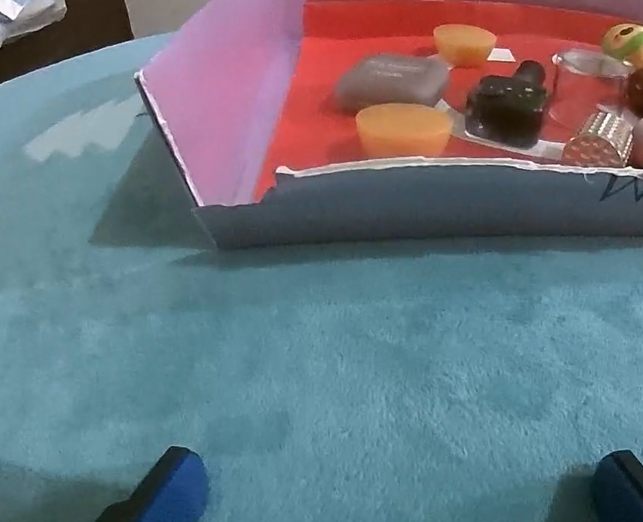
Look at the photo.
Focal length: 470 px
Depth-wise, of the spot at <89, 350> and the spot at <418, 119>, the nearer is the spot at <89, 350>.
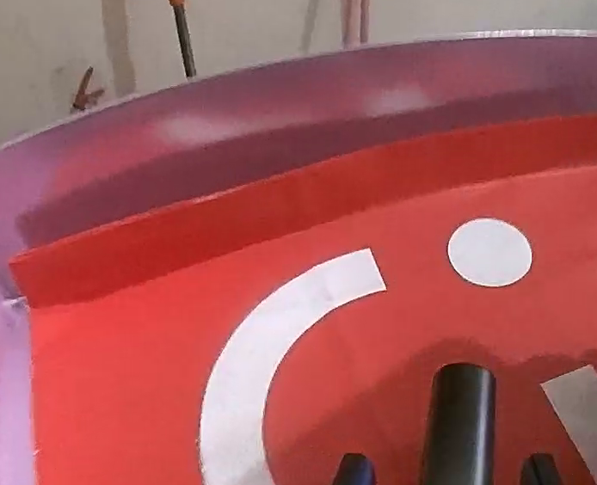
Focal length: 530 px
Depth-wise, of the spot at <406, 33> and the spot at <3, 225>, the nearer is the spot at <3, 225>.
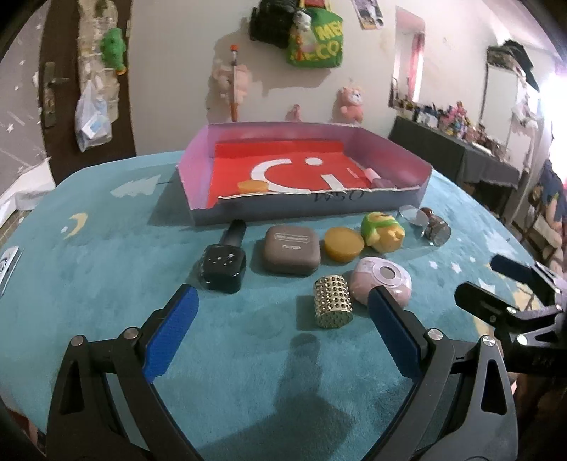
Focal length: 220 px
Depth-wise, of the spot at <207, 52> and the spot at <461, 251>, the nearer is the spot at <461, 251>.
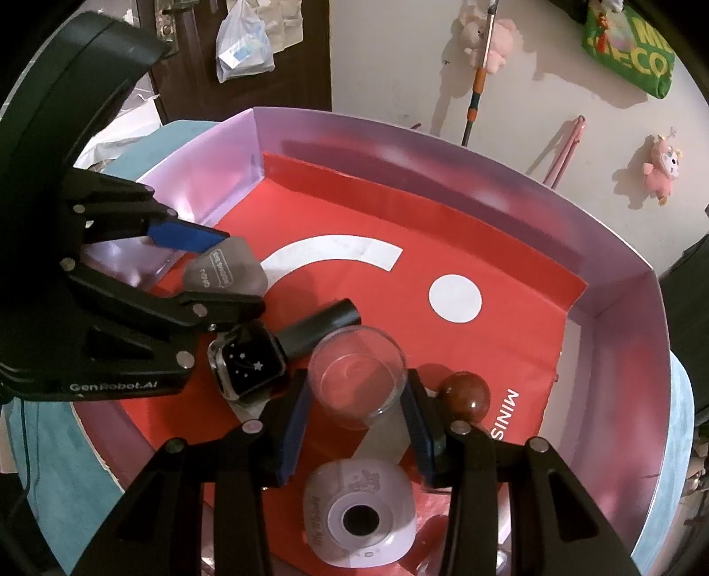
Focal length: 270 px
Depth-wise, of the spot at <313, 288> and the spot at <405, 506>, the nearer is the spot at <405, 506>.
